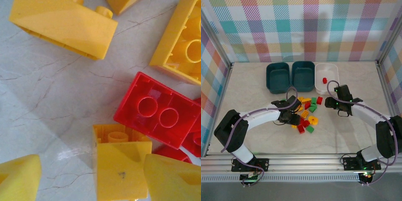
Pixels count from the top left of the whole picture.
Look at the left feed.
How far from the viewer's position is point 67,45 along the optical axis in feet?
0.26

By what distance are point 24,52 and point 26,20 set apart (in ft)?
0.12

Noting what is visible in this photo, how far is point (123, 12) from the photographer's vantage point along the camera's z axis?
0.355ft

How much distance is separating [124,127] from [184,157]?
43mm

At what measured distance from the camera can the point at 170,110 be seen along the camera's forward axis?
0.10m

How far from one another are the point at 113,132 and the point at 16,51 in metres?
0.08

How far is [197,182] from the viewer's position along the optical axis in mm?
73

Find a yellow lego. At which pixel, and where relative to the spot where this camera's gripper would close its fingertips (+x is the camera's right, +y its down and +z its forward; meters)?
(120, 161), offset (0.017, 0.000, 0.005)

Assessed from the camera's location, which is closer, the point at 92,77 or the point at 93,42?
the point at 93,42

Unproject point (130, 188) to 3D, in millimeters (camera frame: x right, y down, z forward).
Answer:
(18, 53, 99)

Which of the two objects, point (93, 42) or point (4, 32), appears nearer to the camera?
point (93, 42)

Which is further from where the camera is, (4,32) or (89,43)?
(4,32)

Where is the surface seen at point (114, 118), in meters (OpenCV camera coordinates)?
(0.009, 0.011, 0.099)

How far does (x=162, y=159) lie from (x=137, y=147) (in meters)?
0.02

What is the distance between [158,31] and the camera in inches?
4.48

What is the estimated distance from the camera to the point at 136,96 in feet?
0.34

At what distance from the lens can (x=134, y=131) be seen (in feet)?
0.37

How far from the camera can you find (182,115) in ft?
0.36
